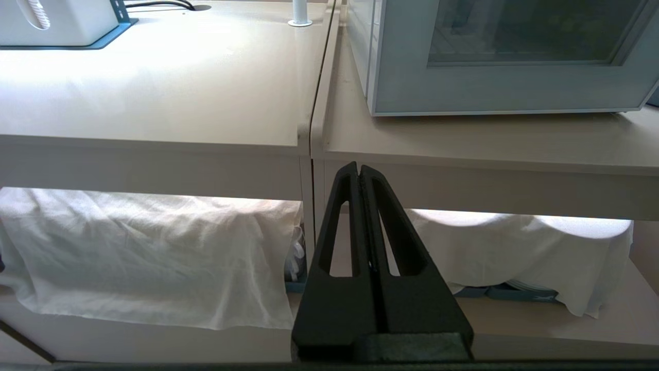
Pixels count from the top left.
measured depth of the surface at (24, 204)	778 mm
the surface at (484, 40) depth (from camera)	394 mm
the surface at (61, 124) range from camera	447 mm
the surface at (306, 119) depth from viewpoint	416 mm
the surface at (285, 147) z distance from camera	418 mm
